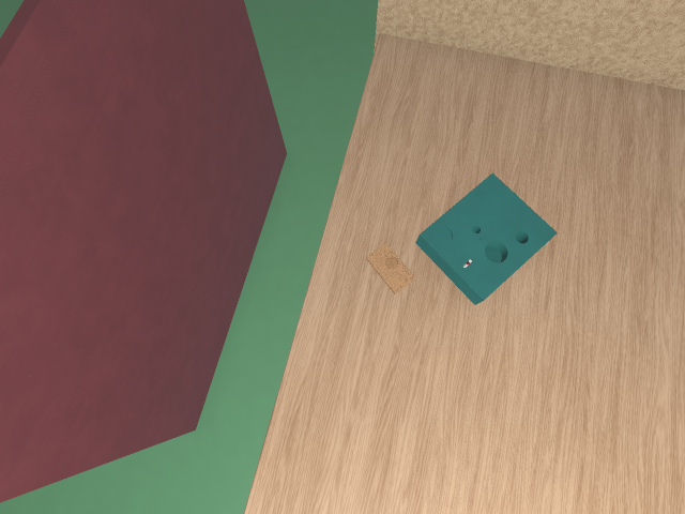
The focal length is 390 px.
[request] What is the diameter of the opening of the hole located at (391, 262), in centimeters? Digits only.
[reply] 2.6
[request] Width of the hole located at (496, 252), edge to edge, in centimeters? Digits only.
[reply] 4.3
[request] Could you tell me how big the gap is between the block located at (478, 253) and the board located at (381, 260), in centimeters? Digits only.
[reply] 5.0
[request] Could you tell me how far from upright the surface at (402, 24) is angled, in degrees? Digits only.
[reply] 0
